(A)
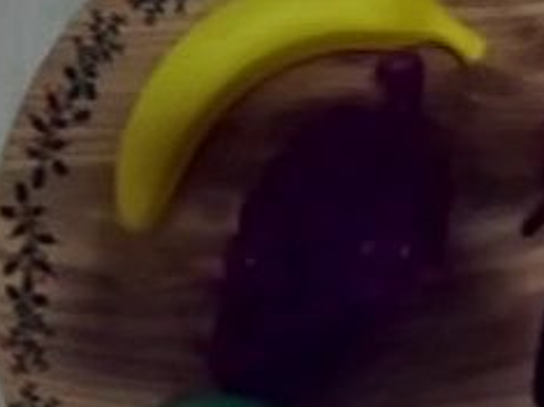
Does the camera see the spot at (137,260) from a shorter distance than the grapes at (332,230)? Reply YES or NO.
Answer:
NO
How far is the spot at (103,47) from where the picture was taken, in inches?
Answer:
14.1 inches
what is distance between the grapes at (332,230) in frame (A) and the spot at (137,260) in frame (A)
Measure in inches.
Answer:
3.7 inches
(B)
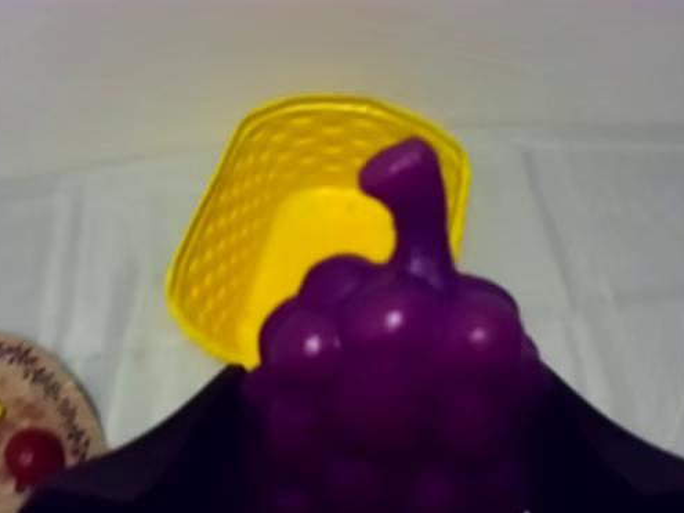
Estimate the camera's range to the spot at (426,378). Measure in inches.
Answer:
3.7 inches
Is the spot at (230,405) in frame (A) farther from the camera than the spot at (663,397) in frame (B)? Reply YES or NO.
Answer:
NO
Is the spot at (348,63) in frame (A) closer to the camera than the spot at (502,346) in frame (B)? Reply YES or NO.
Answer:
NO
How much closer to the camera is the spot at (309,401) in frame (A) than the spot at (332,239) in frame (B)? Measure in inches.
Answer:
5.5 inches
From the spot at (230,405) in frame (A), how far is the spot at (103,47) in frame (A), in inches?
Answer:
6.1 inches
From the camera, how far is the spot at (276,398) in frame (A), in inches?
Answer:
12.5 inches
